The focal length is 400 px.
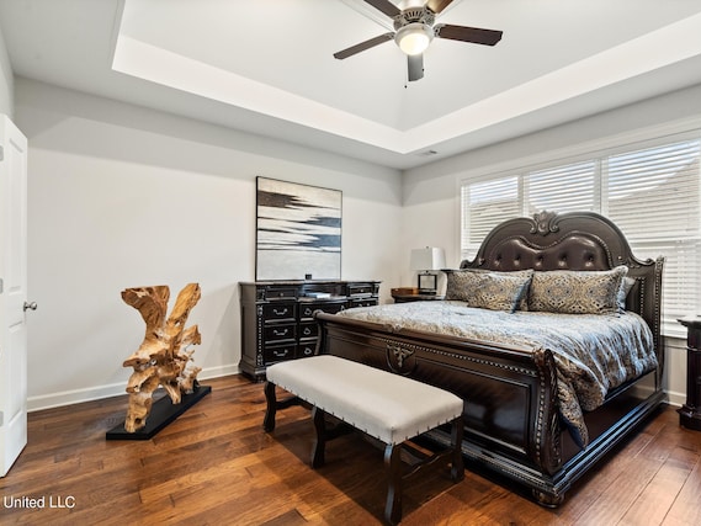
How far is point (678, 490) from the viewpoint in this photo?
2127 mm

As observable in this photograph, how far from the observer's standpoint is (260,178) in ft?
15.0

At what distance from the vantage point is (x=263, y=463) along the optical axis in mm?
2462

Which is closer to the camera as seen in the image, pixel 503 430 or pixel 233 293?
pixel 503 430

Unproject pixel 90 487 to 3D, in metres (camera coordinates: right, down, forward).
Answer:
(-1.44, 1.24, 2.24)

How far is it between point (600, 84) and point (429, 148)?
6.55 ft

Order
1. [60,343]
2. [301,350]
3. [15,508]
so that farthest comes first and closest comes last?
[301,350] → [60,343] → [15,508]

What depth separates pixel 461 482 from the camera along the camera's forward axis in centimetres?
223

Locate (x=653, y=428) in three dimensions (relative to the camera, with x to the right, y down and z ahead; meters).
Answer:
(2.28, 1.24, 2.93)

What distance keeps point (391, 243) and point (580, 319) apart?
130 inches

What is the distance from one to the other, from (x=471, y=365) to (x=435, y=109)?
3.45m

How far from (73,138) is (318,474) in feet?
11.3

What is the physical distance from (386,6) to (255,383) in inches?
134

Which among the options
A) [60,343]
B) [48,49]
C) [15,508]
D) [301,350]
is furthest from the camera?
[301,350]

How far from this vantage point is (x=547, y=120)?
404cm

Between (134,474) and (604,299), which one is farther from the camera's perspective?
(604,299)

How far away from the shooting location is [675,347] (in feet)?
11.0

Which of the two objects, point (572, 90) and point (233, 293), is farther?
point (233, 293)

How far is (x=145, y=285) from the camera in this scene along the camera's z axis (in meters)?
3.88

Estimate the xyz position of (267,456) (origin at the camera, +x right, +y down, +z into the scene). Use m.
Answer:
(-0.52, 1.23, 2.55)

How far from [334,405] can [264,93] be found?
3.23 metres

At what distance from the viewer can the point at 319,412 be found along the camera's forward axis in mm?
2405

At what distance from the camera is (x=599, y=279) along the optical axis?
10.7 ft
